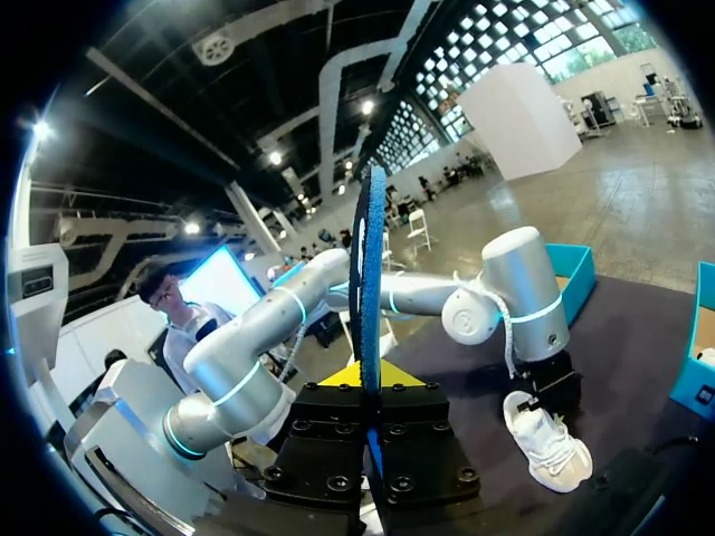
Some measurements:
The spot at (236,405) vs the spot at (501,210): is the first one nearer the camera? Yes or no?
yes

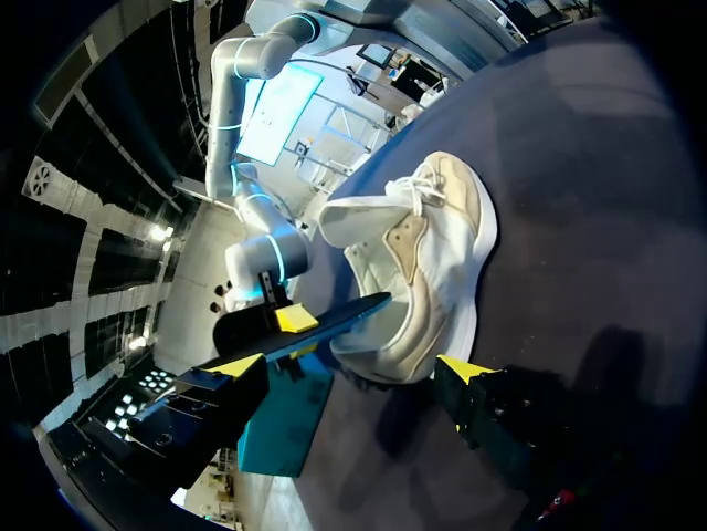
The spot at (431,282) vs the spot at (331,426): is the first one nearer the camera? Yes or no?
yes

